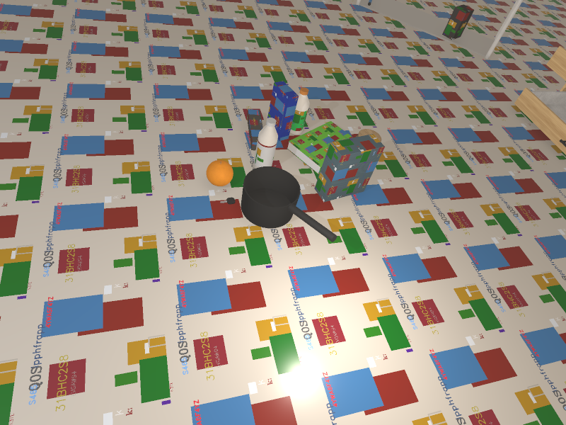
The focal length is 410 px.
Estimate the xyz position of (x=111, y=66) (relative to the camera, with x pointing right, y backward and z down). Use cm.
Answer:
(-67.5, -161.3, -57.2)

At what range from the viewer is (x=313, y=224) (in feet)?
3.67

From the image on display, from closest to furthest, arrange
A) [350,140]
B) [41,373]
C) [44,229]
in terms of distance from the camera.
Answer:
[41,373] → [44,229] → [350,140]

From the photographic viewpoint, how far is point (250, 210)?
118.9 cm

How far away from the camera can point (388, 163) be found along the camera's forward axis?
5.023 feet

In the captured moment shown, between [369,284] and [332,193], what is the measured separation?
32.2 cm

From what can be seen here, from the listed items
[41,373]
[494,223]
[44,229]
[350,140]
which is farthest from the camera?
[494,223]

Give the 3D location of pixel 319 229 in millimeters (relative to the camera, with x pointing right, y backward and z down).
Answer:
(98, -1106, 47)

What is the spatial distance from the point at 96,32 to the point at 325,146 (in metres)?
1.13

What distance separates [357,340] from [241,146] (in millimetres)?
763

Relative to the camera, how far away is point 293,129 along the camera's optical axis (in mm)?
1533

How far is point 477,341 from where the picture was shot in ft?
3.60

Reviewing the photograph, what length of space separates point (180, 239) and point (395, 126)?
103.9cm

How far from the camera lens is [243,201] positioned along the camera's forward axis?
121.5cm

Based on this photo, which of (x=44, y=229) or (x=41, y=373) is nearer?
(x=41, y=373)

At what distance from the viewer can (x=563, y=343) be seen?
1144mm

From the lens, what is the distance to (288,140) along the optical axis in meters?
1.51

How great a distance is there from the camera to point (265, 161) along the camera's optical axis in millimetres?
1342

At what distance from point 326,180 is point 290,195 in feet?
0.40

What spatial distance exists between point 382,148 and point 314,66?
831mm

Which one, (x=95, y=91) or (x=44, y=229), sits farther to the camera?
(x=95, y=91)

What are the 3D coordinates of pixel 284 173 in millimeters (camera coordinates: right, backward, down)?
(5, -1266, -119)
